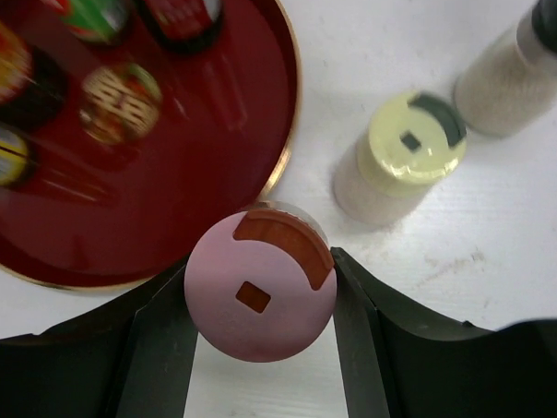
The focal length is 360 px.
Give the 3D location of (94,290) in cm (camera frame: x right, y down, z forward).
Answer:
(-12.7, 5.6, 24.9)

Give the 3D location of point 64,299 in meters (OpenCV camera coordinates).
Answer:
(-0.165, 0.070, 0.277)

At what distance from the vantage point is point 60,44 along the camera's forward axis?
310 millimetres

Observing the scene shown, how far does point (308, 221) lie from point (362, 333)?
4.4cm

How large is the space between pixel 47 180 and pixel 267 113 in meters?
0.18

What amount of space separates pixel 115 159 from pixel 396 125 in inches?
8.62

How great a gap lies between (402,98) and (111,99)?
235mm

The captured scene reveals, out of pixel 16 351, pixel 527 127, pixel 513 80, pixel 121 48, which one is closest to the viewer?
pixel 16 351

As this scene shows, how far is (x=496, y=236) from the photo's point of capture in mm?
265

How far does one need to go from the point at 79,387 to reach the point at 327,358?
0.23 meters

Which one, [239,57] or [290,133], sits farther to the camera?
[239,57]

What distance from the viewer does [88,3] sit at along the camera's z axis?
25.8cm

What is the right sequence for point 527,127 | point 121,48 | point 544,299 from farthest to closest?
point 121,48 → point 527,127 → point 544,299

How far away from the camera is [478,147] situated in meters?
0.28

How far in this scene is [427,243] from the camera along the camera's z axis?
0.27 meters

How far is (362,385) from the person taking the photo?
0.301ft

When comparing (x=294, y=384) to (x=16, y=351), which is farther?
(x=294, y=384)

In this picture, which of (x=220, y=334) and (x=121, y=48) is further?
(x=121, y=48)

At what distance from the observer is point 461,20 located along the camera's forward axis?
296 mm

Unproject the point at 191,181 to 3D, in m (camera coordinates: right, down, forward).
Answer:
(-0.067, -0.021, 0.282)

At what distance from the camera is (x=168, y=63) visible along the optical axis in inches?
11.83

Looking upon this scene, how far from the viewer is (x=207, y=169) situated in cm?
28.2

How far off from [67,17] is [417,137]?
0.859ft
